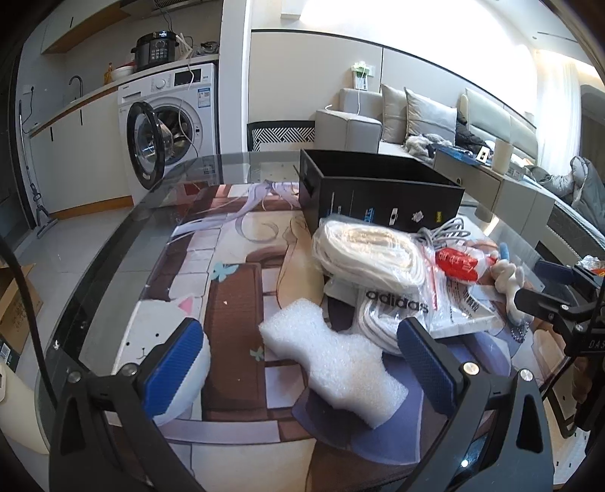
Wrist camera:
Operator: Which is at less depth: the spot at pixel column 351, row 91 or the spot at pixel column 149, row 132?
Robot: spot at pixel column 149, row 132
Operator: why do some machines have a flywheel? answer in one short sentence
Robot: a flywheel stores rotational energy to keep the machine's speed steady.
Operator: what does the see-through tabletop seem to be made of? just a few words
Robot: clear glass
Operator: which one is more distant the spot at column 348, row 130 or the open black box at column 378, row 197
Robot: spot at column 348, row 130
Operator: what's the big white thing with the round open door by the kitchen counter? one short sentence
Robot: it's a front-loading washing machine.
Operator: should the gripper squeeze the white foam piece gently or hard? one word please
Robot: gently
